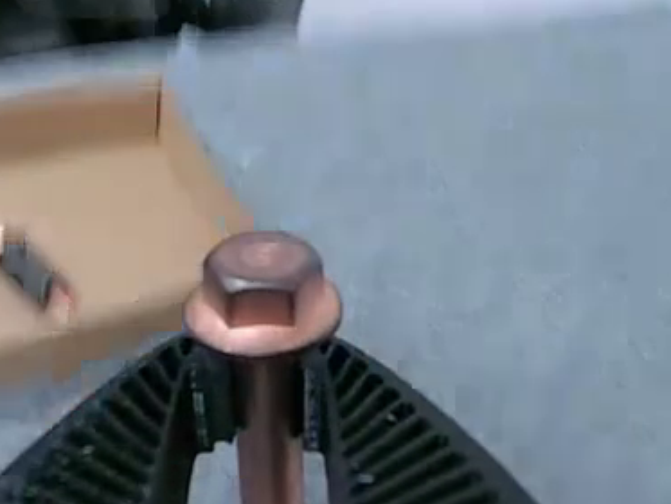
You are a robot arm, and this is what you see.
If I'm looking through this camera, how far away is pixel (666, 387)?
0.429 meters
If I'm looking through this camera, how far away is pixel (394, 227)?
0.487 meters
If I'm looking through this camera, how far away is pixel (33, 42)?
1.544 meters
